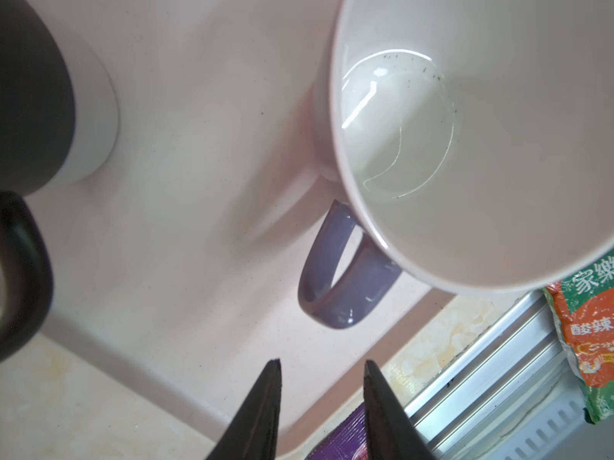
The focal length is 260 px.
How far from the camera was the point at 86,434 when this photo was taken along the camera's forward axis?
0.171 meters

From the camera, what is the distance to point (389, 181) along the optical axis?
13.9 cm

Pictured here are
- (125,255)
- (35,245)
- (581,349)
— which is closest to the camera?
(35,245)

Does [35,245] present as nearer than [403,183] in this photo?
Yes

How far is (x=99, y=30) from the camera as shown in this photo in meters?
0.116

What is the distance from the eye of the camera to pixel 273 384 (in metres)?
0.083

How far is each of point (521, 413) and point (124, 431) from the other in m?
0.283

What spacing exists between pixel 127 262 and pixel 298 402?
130mm

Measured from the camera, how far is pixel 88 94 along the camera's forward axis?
103 mm

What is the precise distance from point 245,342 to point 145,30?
15.6 cm

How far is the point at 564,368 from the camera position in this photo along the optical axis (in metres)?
0.185

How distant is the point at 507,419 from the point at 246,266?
22.9cm

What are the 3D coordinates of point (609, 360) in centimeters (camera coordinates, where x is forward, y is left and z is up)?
(16.5, -20.7, -8.3)

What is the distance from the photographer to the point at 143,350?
0.510 feet

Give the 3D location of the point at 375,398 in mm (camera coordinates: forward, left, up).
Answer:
(72, -19, -44)

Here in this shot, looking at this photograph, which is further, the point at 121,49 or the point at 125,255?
the point at 125,255

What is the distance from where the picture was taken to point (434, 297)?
0.512 ft

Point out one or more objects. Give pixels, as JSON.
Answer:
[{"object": "lavender mug", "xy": [476, 140]}]
